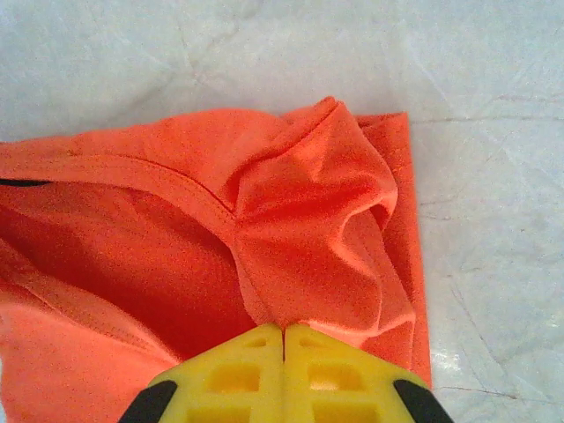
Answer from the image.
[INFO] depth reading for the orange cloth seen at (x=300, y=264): 11 centimeters
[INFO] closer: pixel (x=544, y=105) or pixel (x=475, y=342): Pixel (x=544, y=105)
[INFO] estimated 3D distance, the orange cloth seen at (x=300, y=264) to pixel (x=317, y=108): 5 centimeters
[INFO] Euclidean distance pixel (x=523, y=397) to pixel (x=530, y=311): 4 centimeters
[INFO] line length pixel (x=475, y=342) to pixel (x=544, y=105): 9 centimeters
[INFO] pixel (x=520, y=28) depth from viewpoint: 11 centimeters
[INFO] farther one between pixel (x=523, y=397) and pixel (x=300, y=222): Pixel (x=523, y=397)
